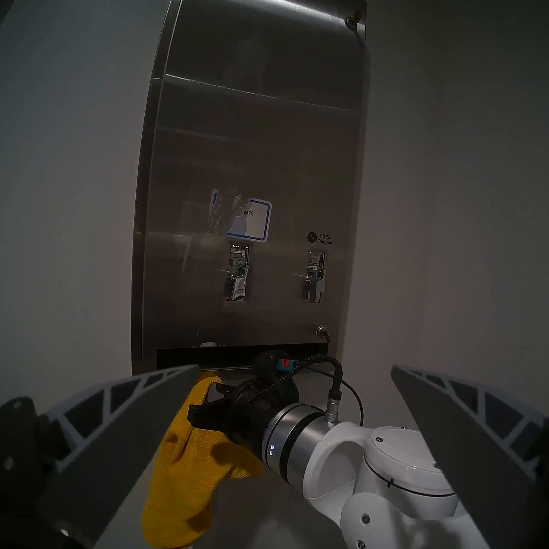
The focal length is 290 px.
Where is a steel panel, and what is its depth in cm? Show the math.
Pixel: (256, 151)
Endpoints: (138, 177), (358, 190)
Apparent size = sqrt((358 - 138)^2 + (190 - 177)^2) = 220 px
Physical size: about 32.1 cm
Depth = focal length * physical size / apparent size = 290 * 32.1 / 220 = 42.3 cm
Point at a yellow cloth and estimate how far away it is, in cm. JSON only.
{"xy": [185, 472], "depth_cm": 30.5}
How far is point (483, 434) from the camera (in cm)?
6.3
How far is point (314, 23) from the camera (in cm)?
38.7
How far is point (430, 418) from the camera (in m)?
0.085
